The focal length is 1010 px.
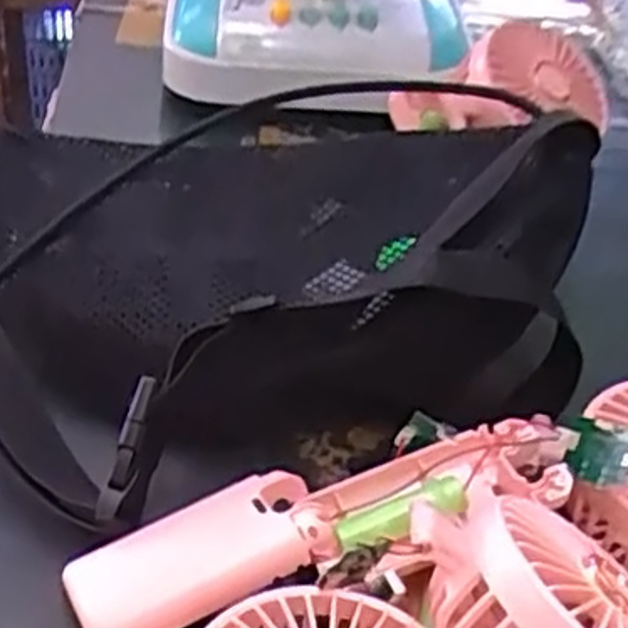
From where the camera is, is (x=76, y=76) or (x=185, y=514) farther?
(x=76, y=76)

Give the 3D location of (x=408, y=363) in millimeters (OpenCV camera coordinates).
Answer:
(38, 20, 411)

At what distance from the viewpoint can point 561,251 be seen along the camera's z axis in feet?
1.39

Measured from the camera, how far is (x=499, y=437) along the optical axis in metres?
0.37

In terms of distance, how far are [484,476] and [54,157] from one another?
0.799 feet

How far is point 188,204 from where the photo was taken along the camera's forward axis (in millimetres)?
453

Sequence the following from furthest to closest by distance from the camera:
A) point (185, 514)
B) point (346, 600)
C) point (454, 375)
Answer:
point (454, 375)
point (185, 514)
point (346, 600)

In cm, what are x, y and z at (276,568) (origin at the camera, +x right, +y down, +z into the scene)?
(-1.3, 8.7, 34.0)

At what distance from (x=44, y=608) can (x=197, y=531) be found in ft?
0.20

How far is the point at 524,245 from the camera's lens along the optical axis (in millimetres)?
416

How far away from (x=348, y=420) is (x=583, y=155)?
0.455 feet

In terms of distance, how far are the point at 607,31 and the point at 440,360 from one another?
0.40 metres

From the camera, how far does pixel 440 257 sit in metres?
0.38

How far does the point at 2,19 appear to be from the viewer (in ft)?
5.53

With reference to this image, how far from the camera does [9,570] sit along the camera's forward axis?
0.35m

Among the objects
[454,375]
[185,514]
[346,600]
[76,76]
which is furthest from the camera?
[76,76]

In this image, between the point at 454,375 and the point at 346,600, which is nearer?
the point at 346,600

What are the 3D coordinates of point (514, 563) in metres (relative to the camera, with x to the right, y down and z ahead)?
(0.057, 0.071, 0.288)

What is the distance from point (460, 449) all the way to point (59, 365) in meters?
0.17

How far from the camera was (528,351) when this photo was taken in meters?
0.40

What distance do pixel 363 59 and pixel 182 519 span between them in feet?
1.06

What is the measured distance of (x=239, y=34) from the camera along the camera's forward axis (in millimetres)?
650

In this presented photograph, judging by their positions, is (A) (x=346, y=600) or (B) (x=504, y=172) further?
(B) (x=504, y=172)
